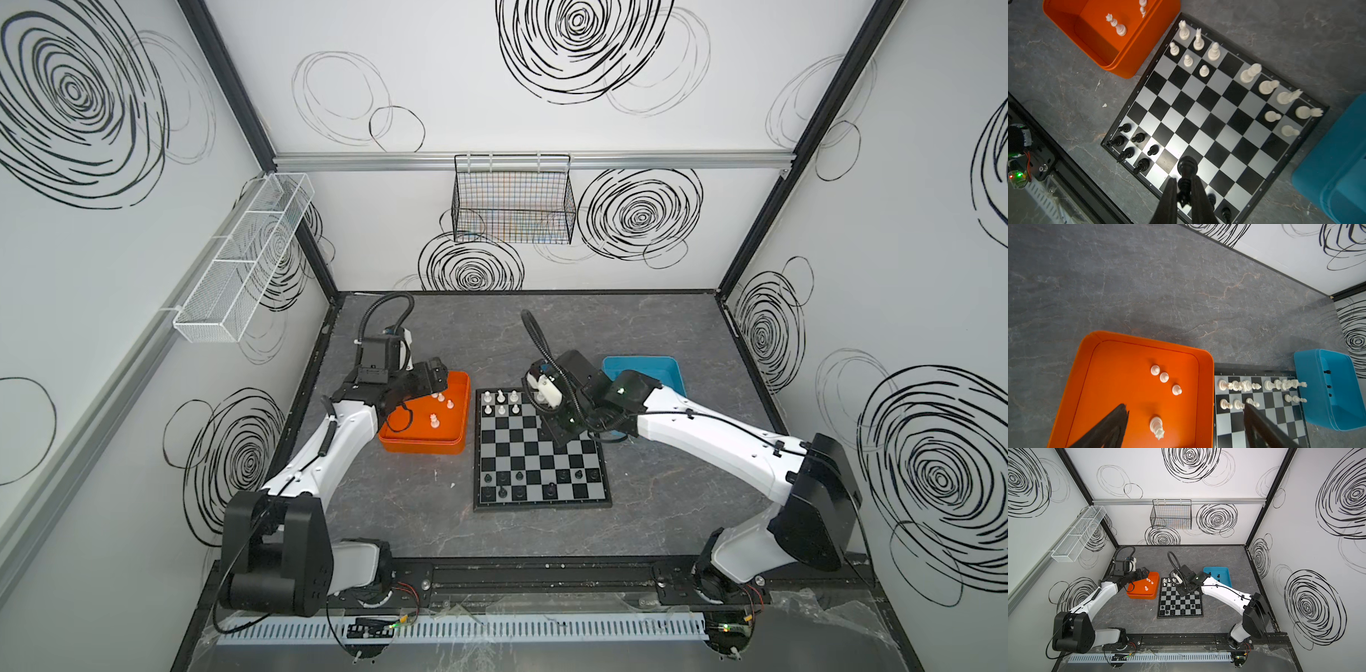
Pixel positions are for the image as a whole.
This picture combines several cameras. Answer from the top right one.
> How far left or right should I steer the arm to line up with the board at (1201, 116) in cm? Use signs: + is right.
+3.5
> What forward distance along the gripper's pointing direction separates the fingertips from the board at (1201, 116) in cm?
12.7
